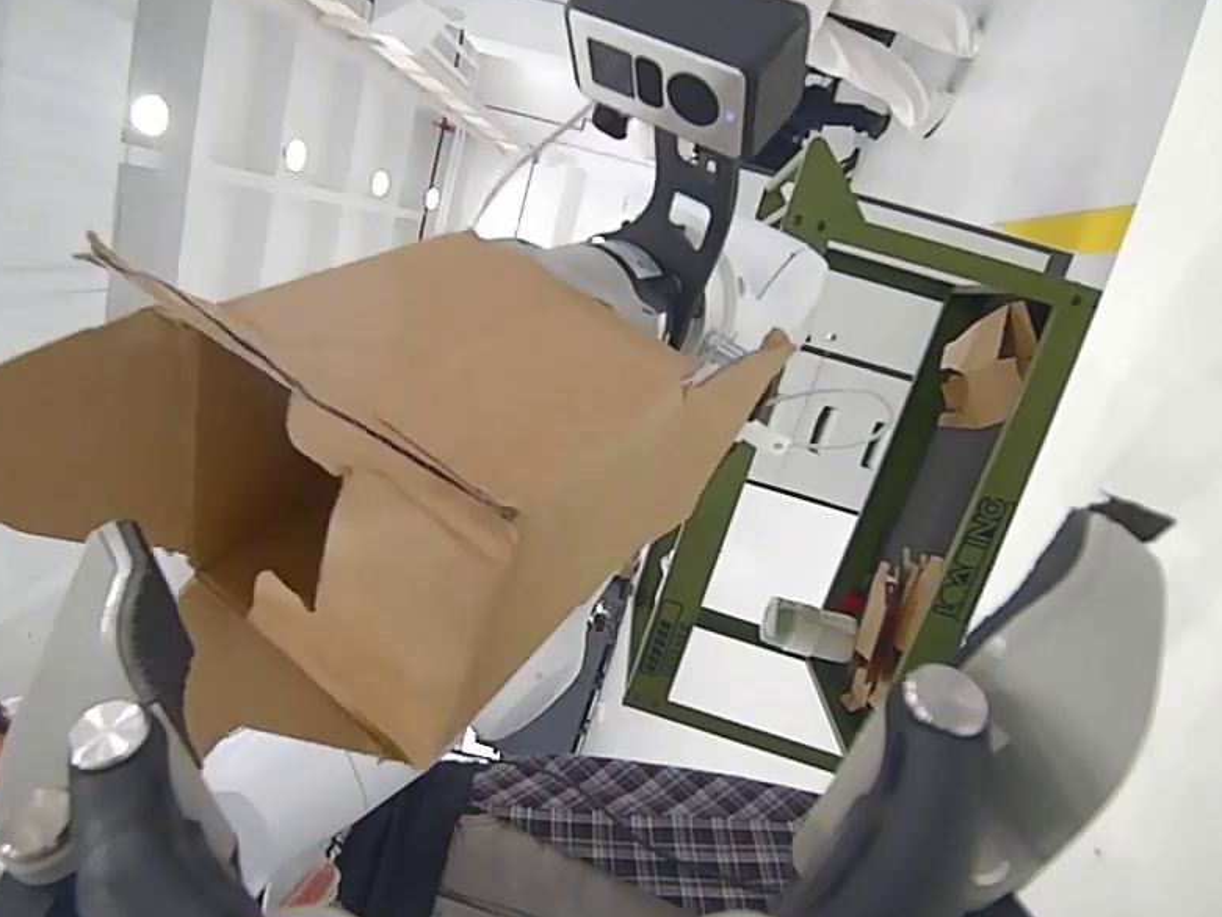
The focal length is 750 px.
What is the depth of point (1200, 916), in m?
0.294
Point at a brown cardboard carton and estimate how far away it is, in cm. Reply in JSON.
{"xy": [395, 463], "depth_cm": 14.0}
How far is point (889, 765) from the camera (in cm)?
7.2
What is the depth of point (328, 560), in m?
0.158
